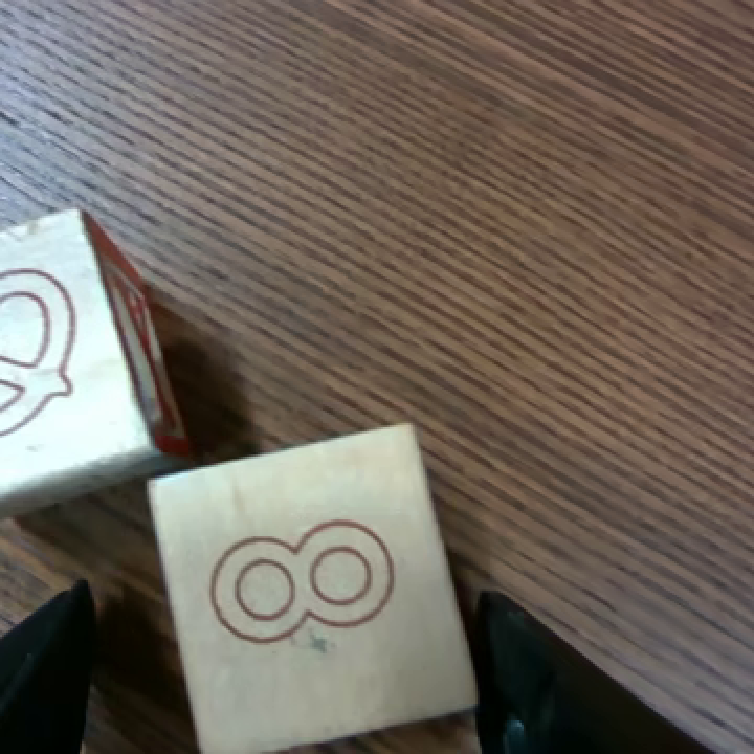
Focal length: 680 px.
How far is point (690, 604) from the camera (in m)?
0.098
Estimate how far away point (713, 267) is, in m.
0.104
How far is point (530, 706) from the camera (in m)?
0.074
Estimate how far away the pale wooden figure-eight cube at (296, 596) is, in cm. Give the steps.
True size: about 2.9 cm
Endpoints: (177, 623), (447, 564)
Size in pixels = sqrt((447 - 177)^2 + (623 - 564)^2) = 276 px
Distance from the camera = focal length * true size / size in pixels = 680 * 2.9 / 276 = 7.1 cm
